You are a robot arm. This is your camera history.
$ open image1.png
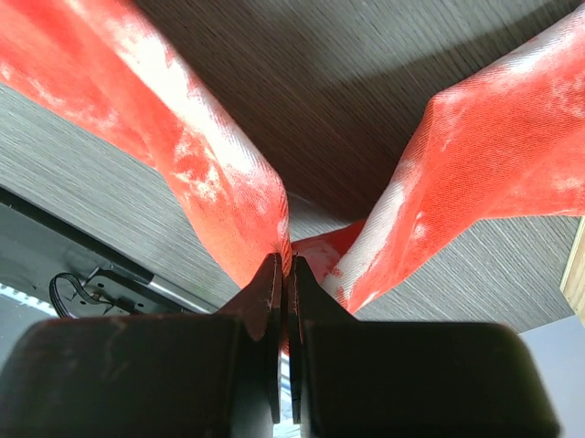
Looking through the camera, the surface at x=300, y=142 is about 22.4cm away.
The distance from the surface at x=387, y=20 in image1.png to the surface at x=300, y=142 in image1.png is 8.2cm.
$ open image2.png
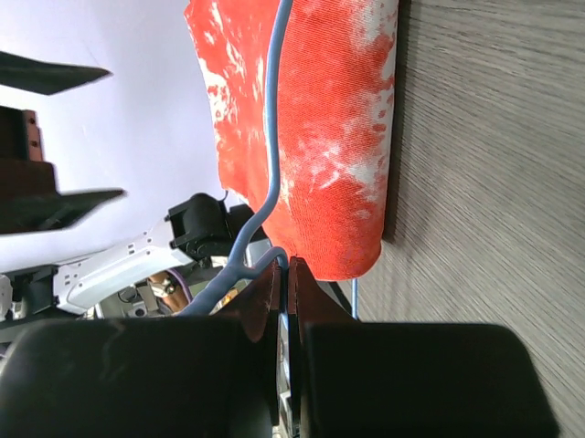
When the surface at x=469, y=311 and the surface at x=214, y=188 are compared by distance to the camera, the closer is the surface at x=469, y=311.
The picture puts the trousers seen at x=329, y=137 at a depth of 19.5cm.
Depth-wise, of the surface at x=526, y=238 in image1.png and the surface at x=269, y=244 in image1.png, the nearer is the surface at x=269, y=244 in image1.png.
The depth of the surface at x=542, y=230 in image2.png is 13.6cm.
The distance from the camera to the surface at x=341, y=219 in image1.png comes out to 26.5cm.
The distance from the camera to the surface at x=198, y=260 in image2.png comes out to 51.1cm.
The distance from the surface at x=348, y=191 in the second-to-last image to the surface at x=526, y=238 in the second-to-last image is 14.4cm.
